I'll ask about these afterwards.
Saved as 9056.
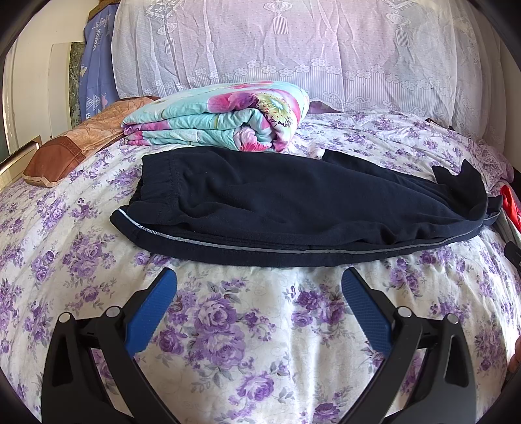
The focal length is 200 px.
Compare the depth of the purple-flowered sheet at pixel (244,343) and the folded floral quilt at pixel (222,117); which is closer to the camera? The purple-flowered sheet
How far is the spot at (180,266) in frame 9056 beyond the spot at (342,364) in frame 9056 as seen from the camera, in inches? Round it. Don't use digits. Two inches
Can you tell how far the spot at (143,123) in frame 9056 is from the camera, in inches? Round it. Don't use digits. Sixteen inches
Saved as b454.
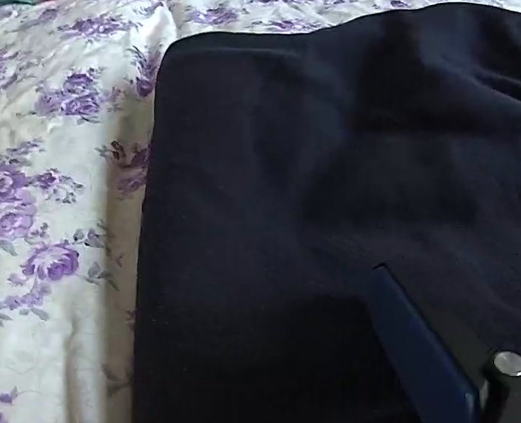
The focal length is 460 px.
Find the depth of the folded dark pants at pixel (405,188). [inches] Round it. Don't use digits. Six inches
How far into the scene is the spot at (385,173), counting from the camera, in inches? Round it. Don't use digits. Six inches
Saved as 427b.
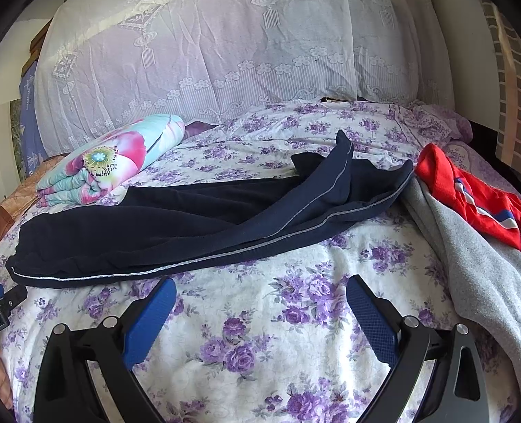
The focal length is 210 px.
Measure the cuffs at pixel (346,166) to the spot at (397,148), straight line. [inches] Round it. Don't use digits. Thirteen inches
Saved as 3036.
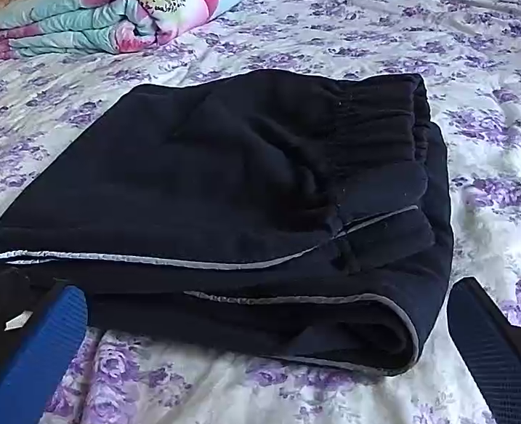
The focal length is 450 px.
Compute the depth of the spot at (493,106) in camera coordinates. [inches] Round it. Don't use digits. Fourteen inches
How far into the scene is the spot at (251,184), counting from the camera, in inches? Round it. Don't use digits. Ten inches
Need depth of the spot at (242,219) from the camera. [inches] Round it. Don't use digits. Nine inches
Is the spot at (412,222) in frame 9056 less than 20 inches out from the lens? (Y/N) Y
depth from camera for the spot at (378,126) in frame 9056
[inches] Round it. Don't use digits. Twenty inches
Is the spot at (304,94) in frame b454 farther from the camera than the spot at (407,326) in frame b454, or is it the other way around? The spot at (304,94) in frame b454
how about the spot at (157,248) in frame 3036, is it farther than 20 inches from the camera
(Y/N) N
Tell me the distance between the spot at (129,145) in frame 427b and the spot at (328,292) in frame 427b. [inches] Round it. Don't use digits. Twenty inches
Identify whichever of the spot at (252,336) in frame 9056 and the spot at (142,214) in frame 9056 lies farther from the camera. The spot at (142,214) in frame 9056
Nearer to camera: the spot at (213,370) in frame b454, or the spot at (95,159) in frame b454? The spot at (213,370) in frame b454
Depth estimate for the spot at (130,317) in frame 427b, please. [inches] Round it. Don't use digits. Three inches
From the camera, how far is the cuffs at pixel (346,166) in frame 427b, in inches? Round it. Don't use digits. Ten inches
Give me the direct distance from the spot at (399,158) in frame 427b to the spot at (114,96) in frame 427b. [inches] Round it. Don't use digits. Thirty-nine inches
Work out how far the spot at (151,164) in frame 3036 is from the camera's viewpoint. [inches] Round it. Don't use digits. Eleven inches
